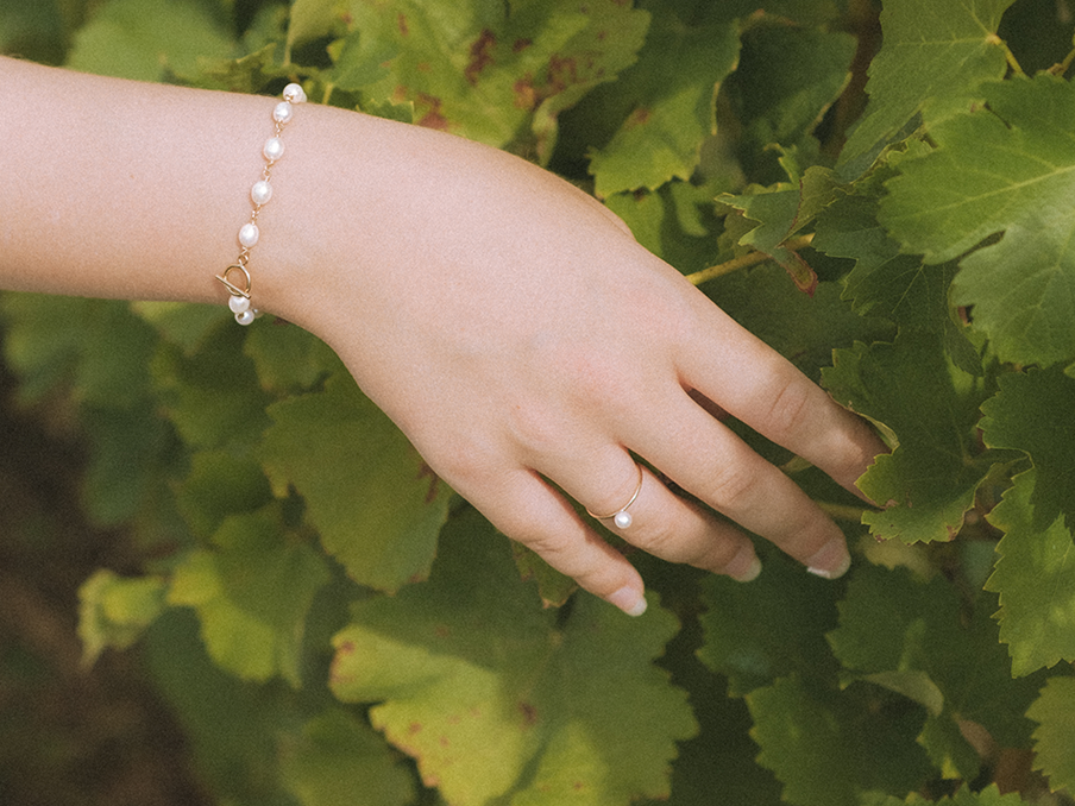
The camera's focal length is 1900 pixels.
How long does the pearl bracelet at x=259, y=200 measure from end to end? Measure in cm. Leave out the unit. 5.9
dist the grape leaf at x=516, y=693 to the pearl bracelet at x=259, y=200? Measure in cm. Leave out the unit. 16.7
